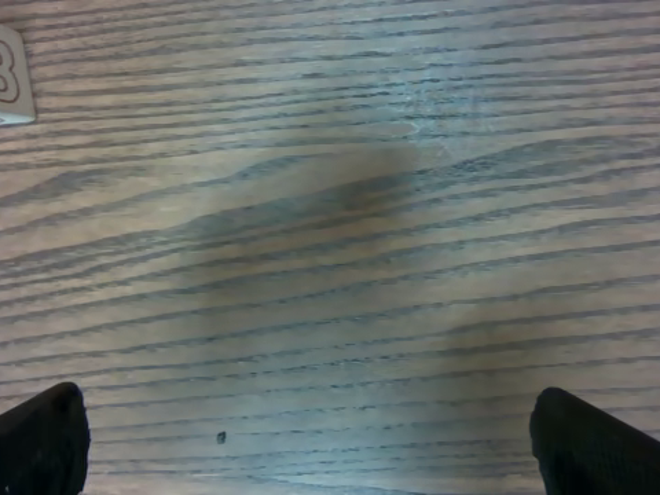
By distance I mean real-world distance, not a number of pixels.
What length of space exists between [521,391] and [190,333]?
119mm

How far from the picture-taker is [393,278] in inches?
6.00

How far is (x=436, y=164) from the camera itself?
0.145 metres

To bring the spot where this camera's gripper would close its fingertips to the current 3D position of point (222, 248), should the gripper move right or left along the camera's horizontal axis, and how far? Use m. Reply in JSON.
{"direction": "left", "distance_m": 0.035}

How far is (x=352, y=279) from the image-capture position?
0.503 feet

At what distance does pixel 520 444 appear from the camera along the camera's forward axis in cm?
16.0

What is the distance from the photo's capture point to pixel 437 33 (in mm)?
138

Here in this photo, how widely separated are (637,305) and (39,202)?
0.685 feet

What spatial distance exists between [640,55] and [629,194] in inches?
1.65

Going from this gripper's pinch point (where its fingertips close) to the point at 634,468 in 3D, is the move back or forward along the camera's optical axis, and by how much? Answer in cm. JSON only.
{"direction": "back", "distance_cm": 2.7}

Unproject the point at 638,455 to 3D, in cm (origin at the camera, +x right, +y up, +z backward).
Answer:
(4.6, -3.1, -6.7)

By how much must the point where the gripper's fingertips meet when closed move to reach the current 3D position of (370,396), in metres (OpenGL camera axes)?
(0.017, -0.019, -0.066)

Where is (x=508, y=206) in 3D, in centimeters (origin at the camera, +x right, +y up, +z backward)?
(5.8, 1.3, -14.6)

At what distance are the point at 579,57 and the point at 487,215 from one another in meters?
0.055

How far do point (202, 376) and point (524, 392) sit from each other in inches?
4.53

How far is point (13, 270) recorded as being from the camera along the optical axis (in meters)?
0.161

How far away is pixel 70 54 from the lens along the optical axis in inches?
5.75

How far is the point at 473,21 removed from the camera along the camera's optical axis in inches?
5.40

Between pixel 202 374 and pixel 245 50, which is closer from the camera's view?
pixel 245 50

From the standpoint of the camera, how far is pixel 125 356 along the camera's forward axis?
0.164 m

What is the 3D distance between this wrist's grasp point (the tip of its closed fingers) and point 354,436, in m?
0.078

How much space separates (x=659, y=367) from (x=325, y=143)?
13.6cm

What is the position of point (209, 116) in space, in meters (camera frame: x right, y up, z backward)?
(-0.040, 0.044, -0.147)
